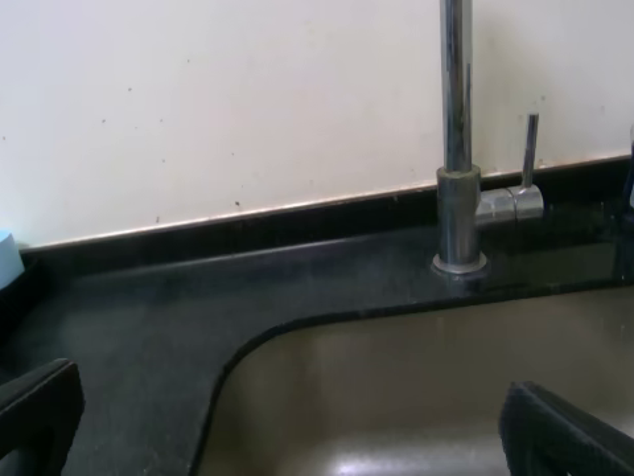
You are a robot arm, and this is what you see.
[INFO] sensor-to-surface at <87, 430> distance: 0.313 m
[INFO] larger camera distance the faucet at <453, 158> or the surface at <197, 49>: the surface at <197, 49>
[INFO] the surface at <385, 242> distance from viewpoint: 0.471 m
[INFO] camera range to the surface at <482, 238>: 0.443 m
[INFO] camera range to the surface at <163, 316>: 0.428 m
